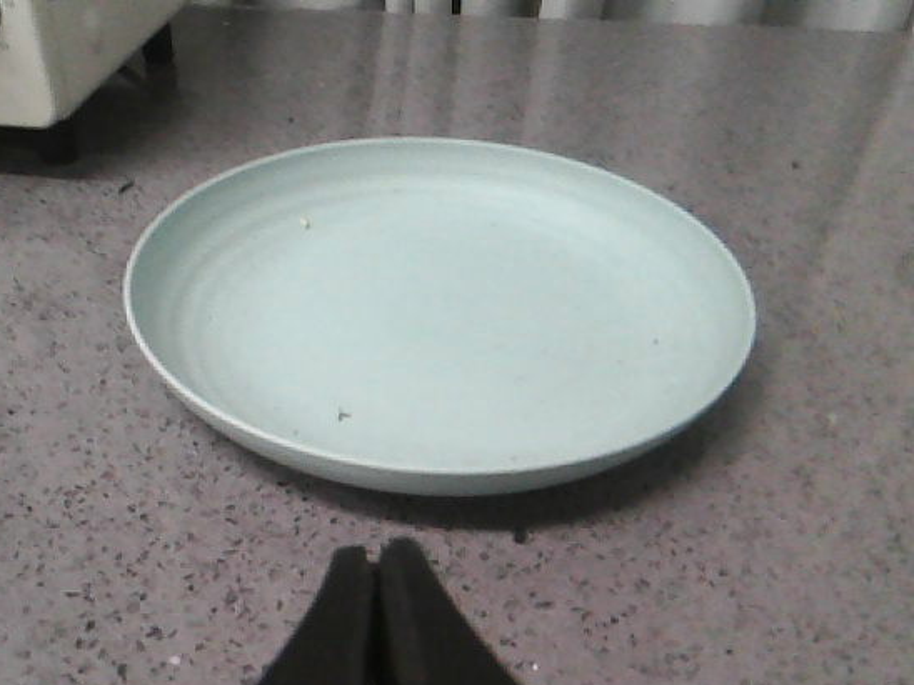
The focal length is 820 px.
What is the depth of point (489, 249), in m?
0.32
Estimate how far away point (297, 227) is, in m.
0.33
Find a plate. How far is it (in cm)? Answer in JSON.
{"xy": [397, 315], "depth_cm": 28.7}
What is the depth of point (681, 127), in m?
0.44
